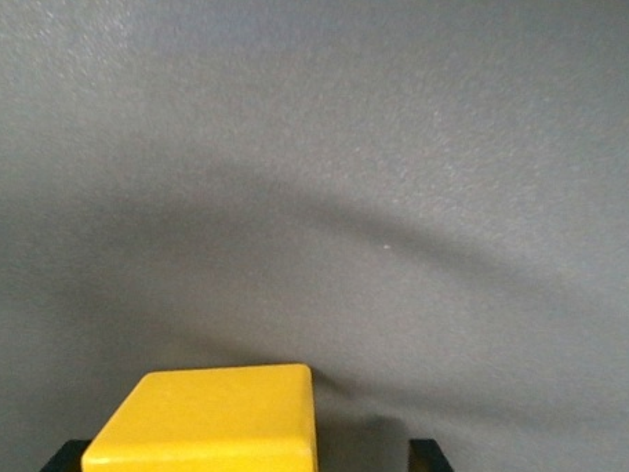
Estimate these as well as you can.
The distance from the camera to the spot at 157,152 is 5.9 in.
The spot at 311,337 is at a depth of 6.2 in.
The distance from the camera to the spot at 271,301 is 6.1 in.
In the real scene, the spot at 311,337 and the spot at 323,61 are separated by 3.1 in, point to point.
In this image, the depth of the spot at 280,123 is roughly 6.0 in.
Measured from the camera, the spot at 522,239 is 6.2 in away.
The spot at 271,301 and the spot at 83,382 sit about 2.5 in from each other.
